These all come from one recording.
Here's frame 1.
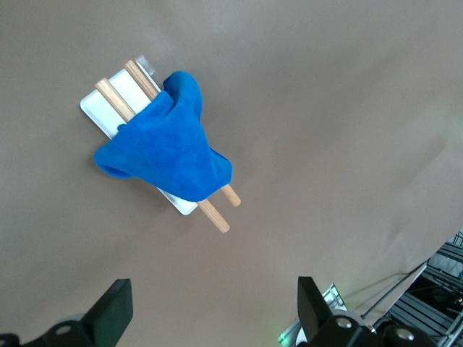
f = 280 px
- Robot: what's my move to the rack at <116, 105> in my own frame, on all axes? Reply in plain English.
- Should be 11.3 cm left, 12.5 cm up and 14.1 cm forward.
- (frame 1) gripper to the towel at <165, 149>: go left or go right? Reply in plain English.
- For the towel at <165, 149>, it's left.
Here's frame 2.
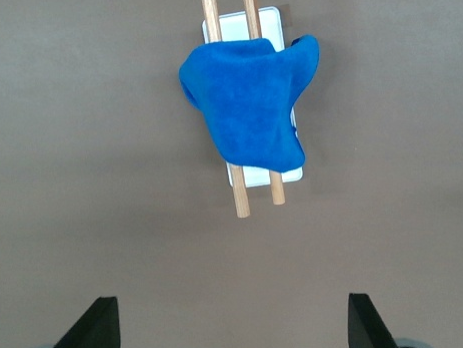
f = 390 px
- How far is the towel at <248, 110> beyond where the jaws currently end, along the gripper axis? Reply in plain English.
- Approx. 25.7 cm.
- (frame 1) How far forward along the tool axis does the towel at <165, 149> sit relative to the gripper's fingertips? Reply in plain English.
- Roughly 15.6 cm.
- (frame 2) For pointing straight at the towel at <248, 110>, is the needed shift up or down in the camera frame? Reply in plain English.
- Nudge it up.
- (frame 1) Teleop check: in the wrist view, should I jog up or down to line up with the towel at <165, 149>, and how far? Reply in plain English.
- That's 7.9 cm up, gripper frame.
